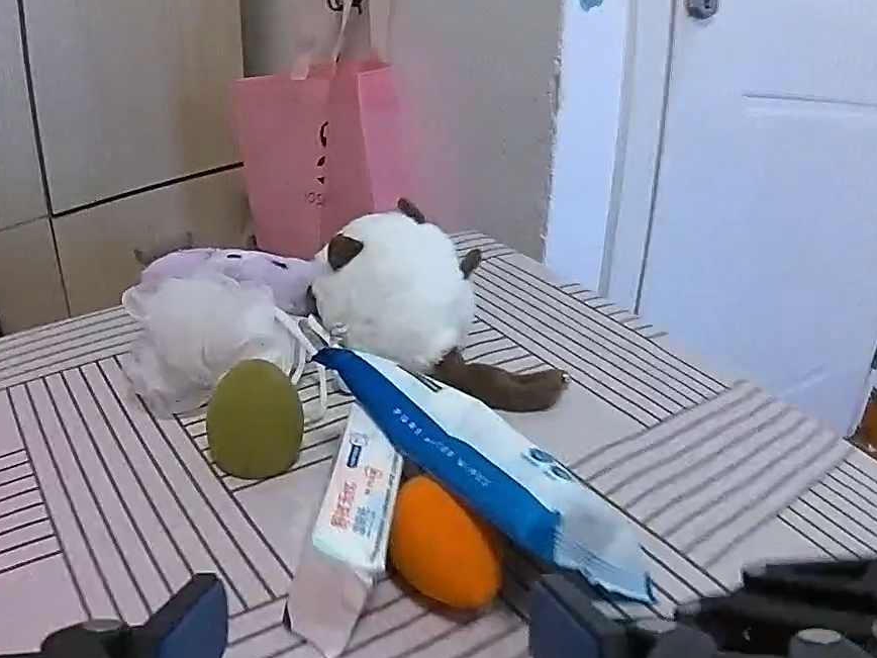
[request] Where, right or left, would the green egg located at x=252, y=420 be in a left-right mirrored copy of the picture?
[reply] Right.
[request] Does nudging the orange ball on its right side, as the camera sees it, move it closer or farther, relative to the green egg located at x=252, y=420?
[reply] Closer.
